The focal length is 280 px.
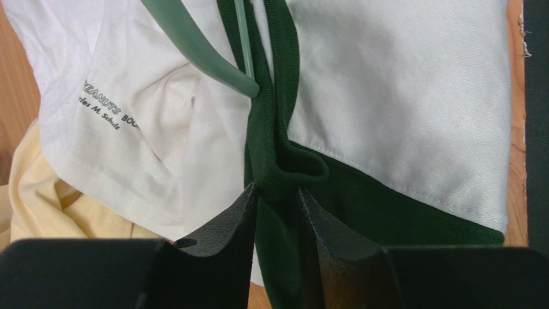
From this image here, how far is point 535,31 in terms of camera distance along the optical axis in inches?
5.88

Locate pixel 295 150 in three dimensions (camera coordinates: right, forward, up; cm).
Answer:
(0.9, 14.9, 0.4)

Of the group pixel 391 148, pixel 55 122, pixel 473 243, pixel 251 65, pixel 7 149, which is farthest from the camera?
pixel 7 149

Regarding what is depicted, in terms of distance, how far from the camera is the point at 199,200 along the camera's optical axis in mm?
222

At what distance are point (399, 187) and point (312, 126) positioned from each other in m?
0.061

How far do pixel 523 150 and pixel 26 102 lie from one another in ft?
1.571

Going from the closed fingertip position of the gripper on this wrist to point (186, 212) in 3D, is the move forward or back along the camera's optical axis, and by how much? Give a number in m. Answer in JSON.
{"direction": "forward", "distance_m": 0.081}

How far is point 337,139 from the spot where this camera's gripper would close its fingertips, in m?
0.045

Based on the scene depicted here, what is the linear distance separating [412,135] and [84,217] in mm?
272

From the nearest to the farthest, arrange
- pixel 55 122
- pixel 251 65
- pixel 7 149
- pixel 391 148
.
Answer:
1. pixel 391 148
2. pixel 251 65
3. pixel 55 122
4. pixel 7 149

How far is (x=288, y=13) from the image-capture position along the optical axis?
0.161 meters

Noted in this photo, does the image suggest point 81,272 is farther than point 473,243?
No

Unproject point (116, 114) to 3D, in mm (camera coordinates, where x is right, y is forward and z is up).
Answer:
(-136, 233, 36)

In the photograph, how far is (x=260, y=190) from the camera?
0.141 meters

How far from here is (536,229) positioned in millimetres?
167

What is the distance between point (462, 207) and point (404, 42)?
7.4 cm

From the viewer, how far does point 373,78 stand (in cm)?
13.5

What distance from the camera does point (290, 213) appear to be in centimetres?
15.0

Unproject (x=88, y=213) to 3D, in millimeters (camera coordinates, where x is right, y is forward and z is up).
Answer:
(-170, 247, -50)

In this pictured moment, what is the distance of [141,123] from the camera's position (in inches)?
9.24

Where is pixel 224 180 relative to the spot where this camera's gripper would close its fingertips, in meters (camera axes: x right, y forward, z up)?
(-0.040, 0.062, 0.002)

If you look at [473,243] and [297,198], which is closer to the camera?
[473,243]

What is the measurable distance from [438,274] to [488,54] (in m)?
0.122

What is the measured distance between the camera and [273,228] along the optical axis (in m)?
0.156

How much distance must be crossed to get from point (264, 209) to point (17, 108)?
0.374 metres

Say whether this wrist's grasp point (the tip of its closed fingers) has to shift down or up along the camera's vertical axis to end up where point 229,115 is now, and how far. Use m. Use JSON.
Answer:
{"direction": "up", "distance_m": 0.044}
